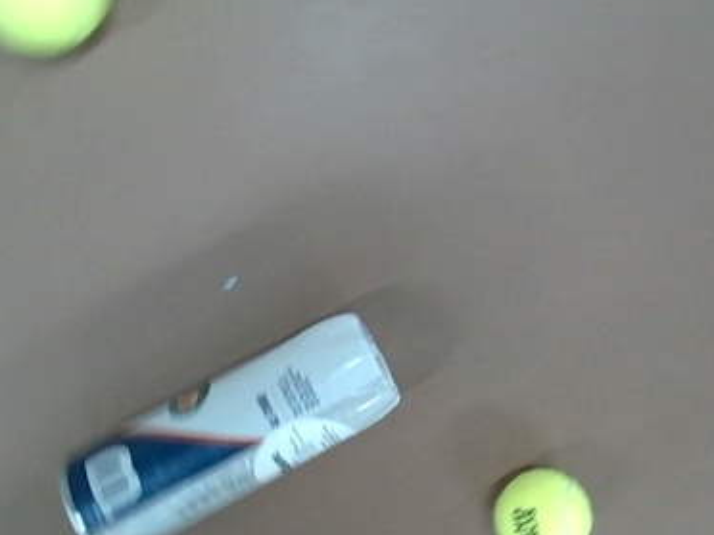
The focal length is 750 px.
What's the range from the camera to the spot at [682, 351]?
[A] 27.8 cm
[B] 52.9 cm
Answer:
[B] 52.9 cm
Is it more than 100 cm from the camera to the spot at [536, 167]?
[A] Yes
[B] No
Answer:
[B] No
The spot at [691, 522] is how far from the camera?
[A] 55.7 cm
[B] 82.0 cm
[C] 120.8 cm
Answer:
[A] 55.7 cm
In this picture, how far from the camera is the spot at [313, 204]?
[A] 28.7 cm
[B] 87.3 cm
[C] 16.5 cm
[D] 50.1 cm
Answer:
[D] 50.1 cm
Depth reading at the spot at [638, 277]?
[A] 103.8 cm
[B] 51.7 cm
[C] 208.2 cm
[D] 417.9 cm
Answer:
[B] 51.7 cm
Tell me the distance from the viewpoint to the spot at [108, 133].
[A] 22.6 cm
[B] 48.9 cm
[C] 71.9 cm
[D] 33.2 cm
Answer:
[B] 48.9 cm
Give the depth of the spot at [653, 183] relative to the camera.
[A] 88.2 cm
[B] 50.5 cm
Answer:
[B] 50.5 cm
